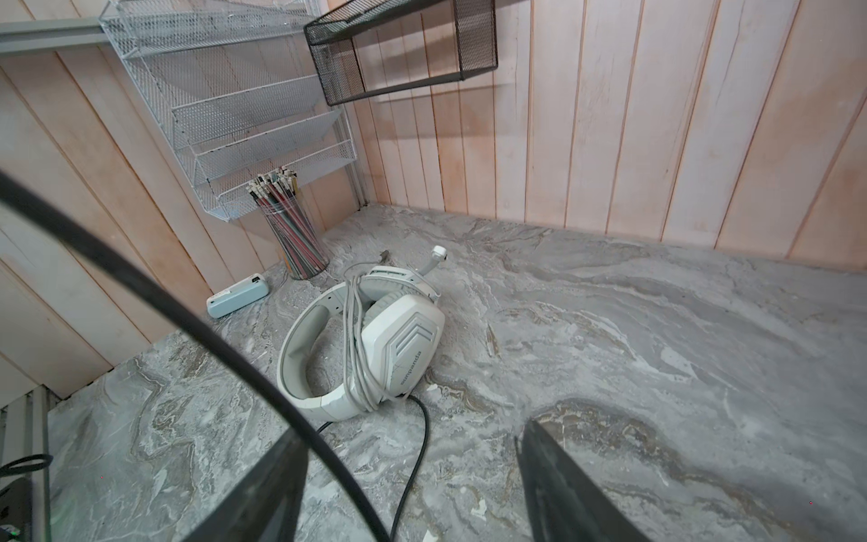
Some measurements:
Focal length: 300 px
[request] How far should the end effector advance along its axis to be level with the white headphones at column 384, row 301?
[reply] around 21.0 centimeters
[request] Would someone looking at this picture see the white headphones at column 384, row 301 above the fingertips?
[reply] yes
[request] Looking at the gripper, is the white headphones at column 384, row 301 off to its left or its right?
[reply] left
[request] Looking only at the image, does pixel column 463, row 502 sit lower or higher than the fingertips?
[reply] lower
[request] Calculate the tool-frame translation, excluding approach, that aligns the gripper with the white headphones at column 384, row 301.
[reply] left 2.7 centimeters, then down 9.0 centimeters
